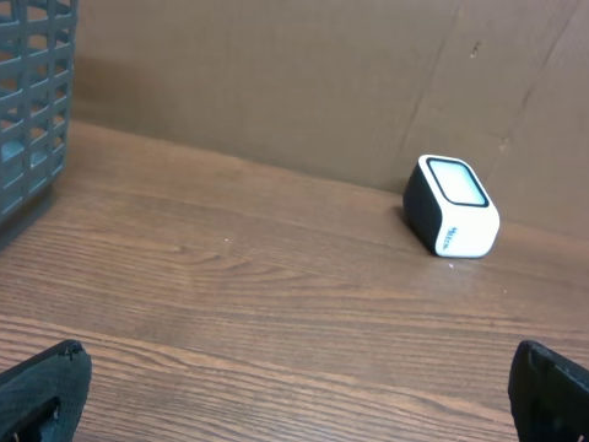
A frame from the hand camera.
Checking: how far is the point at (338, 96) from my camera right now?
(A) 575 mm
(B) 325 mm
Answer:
(A)
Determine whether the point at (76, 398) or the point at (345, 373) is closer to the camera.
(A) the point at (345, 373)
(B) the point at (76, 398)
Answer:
(B)
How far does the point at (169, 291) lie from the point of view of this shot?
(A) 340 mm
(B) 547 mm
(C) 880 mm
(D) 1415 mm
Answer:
(A)
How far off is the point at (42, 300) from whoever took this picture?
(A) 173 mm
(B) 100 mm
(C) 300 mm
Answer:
(C)
